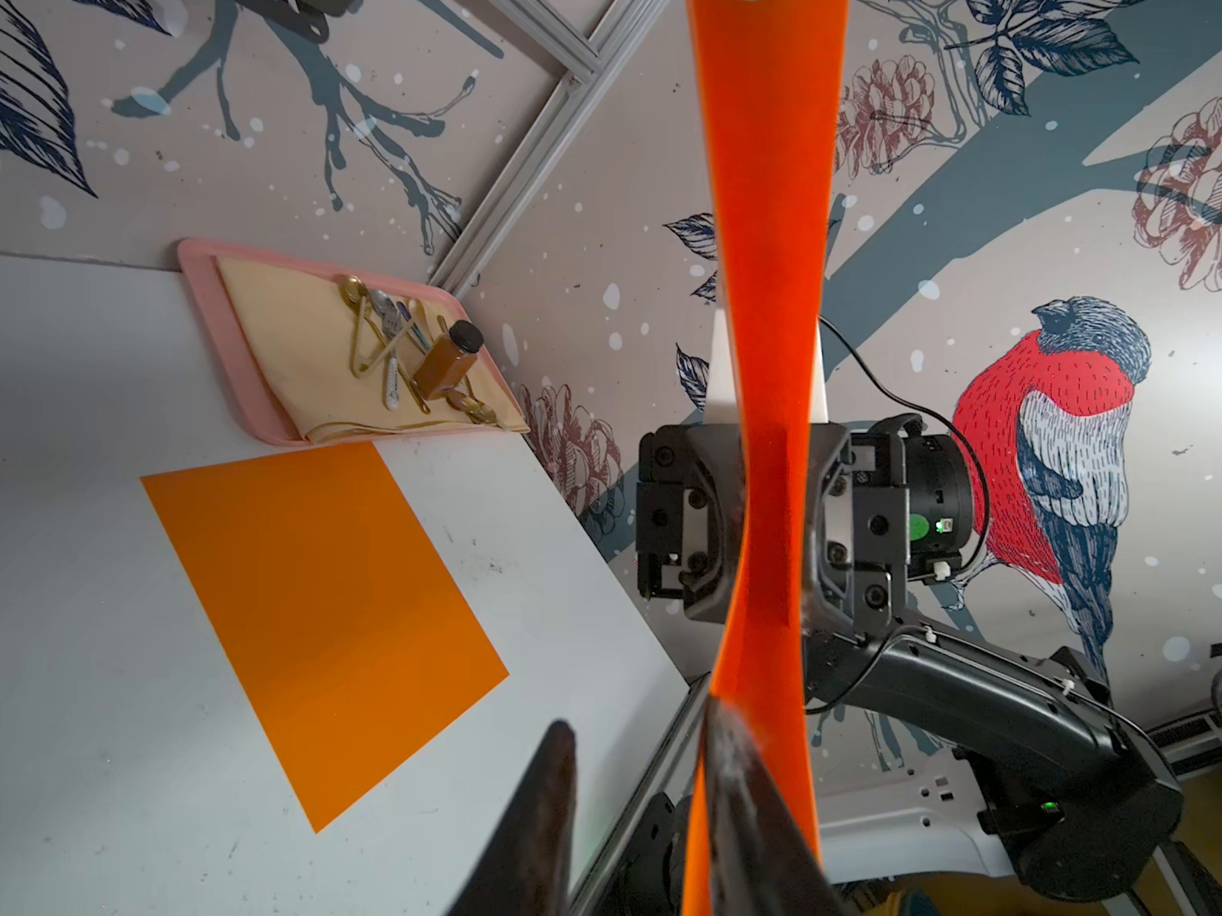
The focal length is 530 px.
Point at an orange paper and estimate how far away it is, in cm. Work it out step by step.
Location: (345, 626)
Edges: (264, 458), (412, 754)
Apparent size = √((412 - 264)² + (754 - 458)²) = 331 px
Physical size ≈ 29.1 cm
Depth = focal length · physical size / apparent size = 530 · 29.1 / 331 = 46.6 cm
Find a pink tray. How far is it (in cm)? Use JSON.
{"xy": [263, 415], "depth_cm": 52.1}
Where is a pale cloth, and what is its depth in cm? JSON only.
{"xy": [294, 315], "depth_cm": 61.7}
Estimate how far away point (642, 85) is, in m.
0.706
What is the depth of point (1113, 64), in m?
0.507
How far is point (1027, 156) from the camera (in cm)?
54.7
